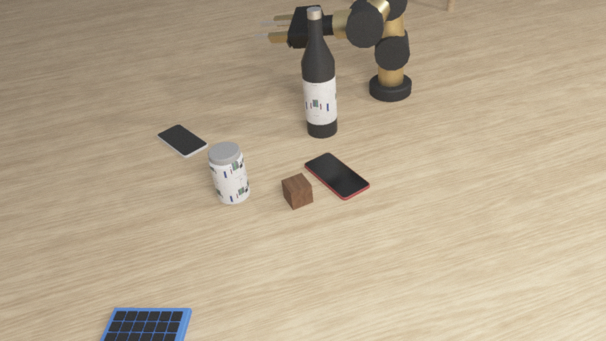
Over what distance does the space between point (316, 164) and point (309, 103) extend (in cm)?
14.9

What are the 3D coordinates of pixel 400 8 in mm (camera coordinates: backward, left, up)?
(-1022, -226, 377)

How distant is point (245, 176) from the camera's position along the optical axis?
0.891 m

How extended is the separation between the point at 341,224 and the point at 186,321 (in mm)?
329

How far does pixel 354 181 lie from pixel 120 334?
0.515m

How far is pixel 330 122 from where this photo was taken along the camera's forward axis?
1.048 m

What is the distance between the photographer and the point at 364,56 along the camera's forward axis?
140.3 centimetres

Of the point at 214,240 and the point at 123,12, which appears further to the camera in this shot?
the point at 123,12

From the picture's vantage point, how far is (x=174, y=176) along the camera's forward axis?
3.297 feet

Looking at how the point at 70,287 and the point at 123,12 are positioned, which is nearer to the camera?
the point at 70,287

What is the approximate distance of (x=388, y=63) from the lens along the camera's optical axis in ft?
3.647

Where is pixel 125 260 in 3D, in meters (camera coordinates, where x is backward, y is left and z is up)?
(-0.819, 0.331, -0.168)

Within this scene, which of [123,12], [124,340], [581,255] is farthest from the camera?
[123,12]

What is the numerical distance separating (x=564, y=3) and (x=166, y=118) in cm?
146.5

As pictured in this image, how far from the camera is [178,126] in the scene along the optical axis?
1.156 m

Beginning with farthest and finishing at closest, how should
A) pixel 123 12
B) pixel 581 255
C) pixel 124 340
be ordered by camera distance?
1. pixel 123 12
2. pixel 581 255
3. pixel 124 340

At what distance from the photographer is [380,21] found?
38.72 inches

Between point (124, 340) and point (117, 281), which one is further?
point (117, 281)

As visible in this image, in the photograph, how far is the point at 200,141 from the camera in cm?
109.0

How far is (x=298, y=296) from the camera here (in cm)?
72.5

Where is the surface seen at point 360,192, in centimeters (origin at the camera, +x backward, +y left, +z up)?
(-90.5, -11.9, -4.5)

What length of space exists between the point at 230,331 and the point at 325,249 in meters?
0.220

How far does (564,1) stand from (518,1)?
0.512 ft
